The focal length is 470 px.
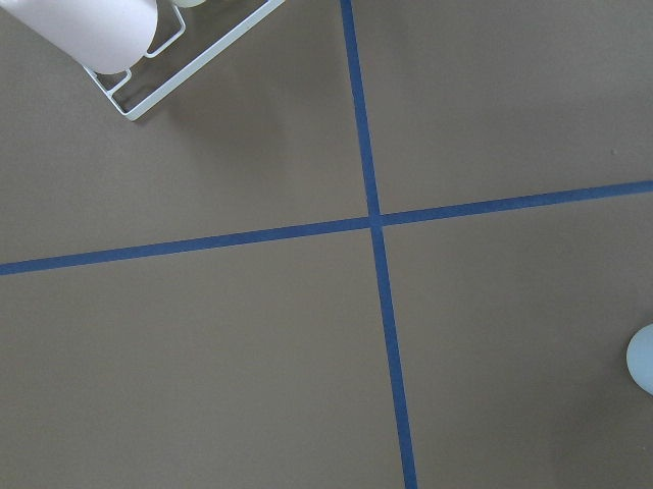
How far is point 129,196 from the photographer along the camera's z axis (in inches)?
16.54

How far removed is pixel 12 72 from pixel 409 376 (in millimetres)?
453

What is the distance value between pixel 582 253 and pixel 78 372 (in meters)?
0.437

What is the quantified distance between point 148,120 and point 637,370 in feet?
1.495

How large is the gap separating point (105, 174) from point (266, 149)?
14.7 cm

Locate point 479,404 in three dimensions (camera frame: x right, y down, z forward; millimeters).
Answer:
(123, 128, 384)

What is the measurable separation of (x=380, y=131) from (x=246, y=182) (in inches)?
4.90

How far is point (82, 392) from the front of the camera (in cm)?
40.5

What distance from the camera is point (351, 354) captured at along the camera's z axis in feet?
1.293

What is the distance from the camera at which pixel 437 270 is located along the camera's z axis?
1.302 ft

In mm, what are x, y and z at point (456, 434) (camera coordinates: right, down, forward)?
(104, 151, 383)

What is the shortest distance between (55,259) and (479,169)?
14.85 inches

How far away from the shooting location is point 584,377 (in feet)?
1.250

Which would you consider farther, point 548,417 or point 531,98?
point 531,98

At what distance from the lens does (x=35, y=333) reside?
1.355ft

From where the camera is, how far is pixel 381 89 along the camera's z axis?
0.416 meters

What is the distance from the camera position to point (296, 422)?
1.284ft

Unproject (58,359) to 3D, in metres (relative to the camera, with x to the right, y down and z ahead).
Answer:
(-0.232, 0.097, 0.409)

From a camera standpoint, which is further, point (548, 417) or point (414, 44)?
point (414, 44)

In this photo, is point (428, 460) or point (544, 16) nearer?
point (428, 460)

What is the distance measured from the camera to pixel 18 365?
0.411 m
